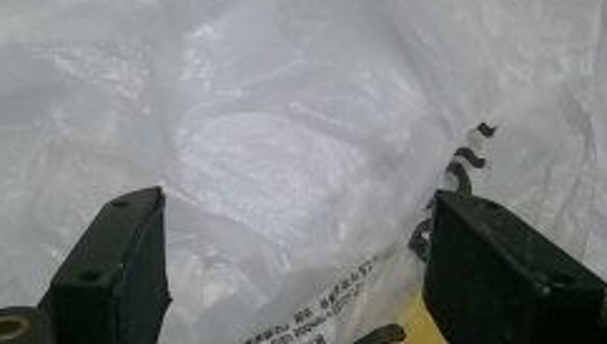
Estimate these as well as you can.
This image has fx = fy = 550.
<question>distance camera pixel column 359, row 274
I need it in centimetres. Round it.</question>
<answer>Its depth is about 18cm.</answer>
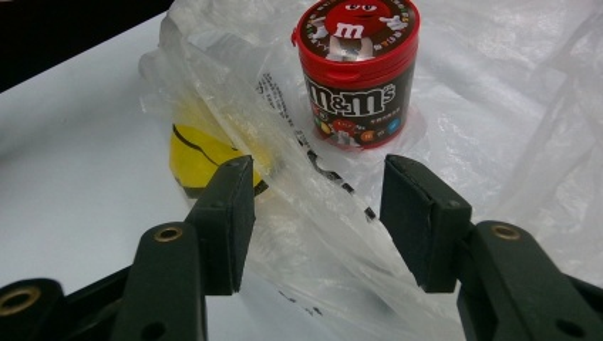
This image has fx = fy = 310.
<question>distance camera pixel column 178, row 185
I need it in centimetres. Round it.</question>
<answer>Its depth is about 23cm.</answer>
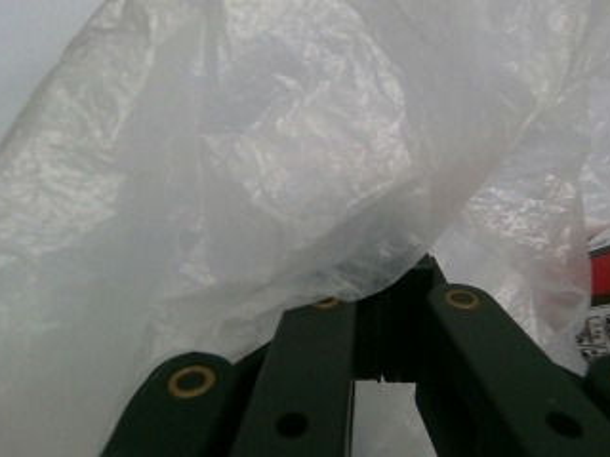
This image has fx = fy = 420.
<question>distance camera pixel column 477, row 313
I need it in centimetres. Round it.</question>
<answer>Its depth is about 7cm.</answer>
